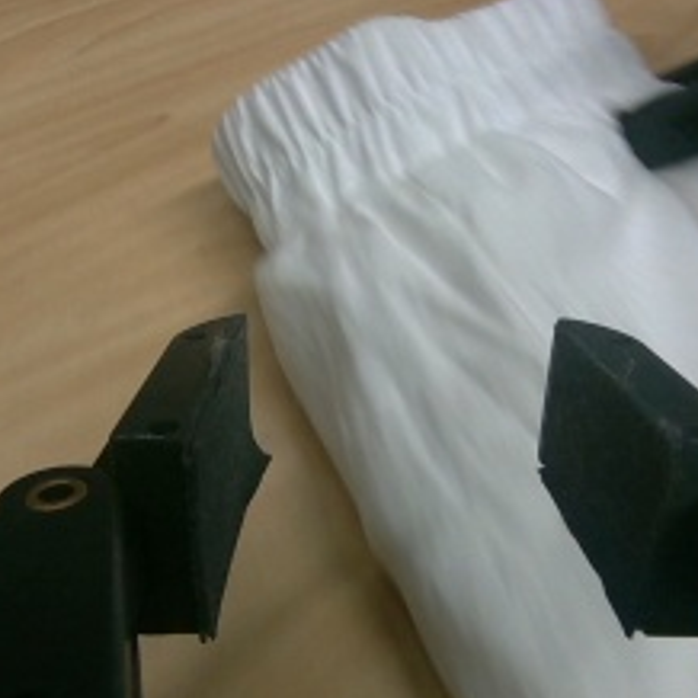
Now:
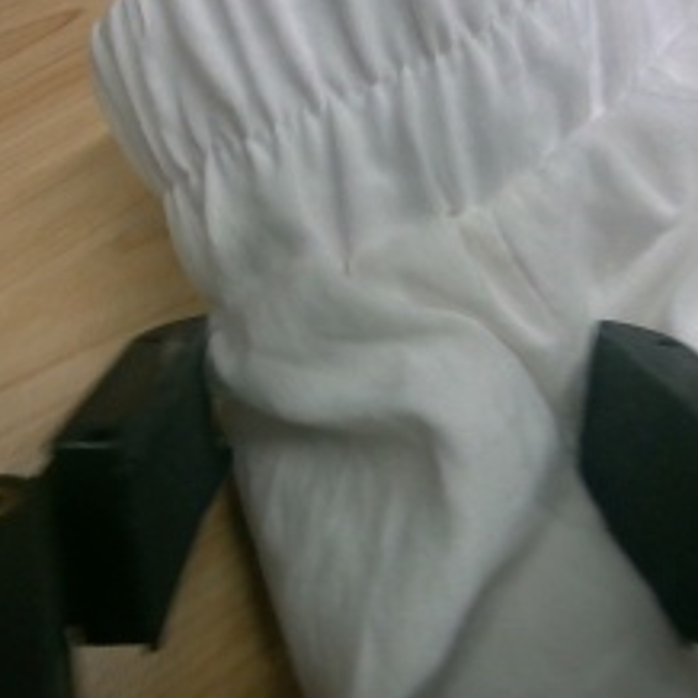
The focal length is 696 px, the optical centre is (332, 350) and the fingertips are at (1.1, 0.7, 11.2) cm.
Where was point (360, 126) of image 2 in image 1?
[343, 150]
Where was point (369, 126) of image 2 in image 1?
[347, 149]
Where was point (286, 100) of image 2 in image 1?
[307, 139]
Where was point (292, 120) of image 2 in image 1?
[311, 148]
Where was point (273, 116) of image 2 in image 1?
[301, 147]
